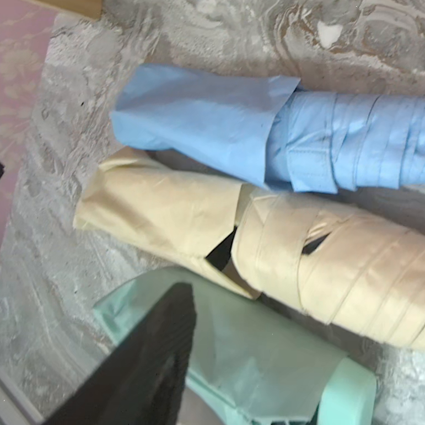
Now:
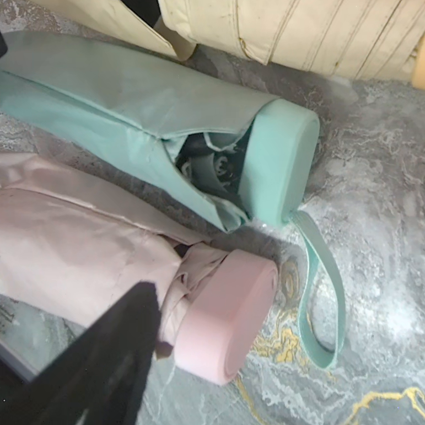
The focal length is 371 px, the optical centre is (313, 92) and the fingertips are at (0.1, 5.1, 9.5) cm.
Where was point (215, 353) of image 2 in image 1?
out of view
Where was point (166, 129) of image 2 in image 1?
[254, 411]
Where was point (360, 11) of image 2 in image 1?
[397, 316]
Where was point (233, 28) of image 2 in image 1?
[296, 301]
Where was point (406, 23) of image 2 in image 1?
out of view
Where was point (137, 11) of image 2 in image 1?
[218, 266]
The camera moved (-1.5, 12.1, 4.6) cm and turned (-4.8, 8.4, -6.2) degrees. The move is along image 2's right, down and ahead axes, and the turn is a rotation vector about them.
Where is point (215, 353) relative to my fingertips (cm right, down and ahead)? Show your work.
In image 1: out of view, so can't triangulate
Estimated depth: about 14.8 cm
Right of the camera: about -3.9 cm
Down from the camera: about 9.7 cm
From the fingertips = (right, down, depth) - fingertips = (-3.9, 9.7, 14.8) - (0.1, 5.1, 9.5) = (-4.0, 4.6, 5.3) cm
Between the fingers? no
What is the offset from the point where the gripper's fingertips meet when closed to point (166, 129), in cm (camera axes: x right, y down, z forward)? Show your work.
In image 1: (254, 411)
Lens distortion: small, but non-square pixels can throw off triangulation
Estimated depth: about 15.5 cm
Right of the camera: about -6.2 cm
Down from the camera: about 1.4 cm
From the fingertips = (right, down, depth) - fingertips = (-6.2, 1.4, 15.5) - (0.1, 5.1, 9.5) = (-6.3, -3.7, 6.0) cm
Between the fingers? no
